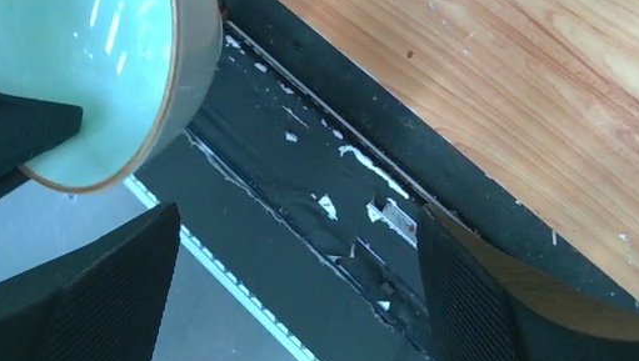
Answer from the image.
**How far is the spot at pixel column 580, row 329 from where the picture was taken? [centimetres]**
6.4 cm.

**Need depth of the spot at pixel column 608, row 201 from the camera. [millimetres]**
244 mm.

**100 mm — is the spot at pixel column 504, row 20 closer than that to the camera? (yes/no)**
No.

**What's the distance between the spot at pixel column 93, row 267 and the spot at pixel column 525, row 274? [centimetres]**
7.6 cm.

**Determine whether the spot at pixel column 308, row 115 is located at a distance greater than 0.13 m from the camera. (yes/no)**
Yes.

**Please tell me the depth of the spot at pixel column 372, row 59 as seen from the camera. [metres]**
0.272 m.

